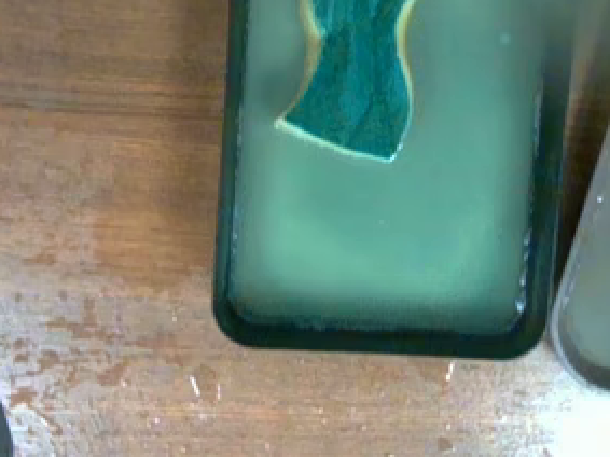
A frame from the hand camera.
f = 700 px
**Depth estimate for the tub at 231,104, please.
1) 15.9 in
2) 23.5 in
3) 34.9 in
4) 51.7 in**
1)

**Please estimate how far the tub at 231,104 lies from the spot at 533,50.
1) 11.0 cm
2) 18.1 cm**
2)

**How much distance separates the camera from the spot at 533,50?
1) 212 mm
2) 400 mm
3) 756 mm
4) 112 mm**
2)

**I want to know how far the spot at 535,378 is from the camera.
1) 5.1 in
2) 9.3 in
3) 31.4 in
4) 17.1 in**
4)

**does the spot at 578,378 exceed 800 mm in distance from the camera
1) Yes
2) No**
2)

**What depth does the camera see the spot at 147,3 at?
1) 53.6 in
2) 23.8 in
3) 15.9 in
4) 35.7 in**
3)

